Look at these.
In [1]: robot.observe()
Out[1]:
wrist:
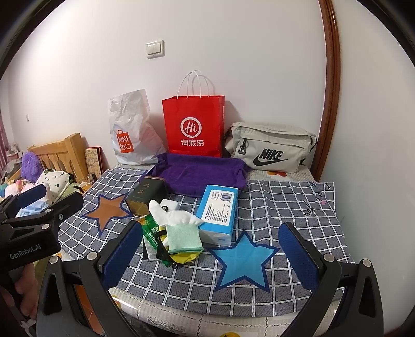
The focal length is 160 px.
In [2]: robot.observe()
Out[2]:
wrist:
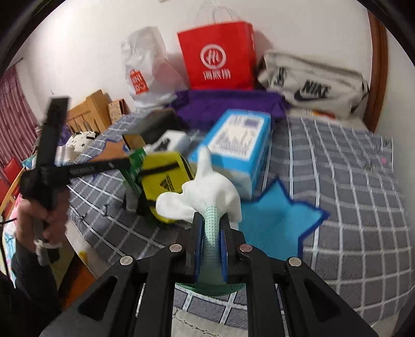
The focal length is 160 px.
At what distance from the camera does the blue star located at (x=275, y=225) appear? 18.5 cm
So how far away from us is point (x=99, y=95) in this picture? 76.3 cm
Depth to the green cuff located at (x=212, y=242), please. 9.8 cm
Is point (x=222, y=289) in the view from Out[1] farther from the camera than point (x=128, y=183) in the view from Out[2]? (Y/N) Y
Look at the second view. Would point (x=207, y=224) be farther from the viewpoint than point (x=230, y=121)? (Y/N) N
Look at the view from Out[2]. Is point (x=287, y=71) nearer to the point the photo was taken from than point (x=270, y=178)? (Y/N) N
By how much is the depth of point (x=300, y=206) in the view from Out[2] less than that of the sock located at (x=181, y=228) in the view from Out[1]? 12.6 cm
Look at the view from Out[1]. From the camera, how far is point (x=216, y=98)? 53.8 cm
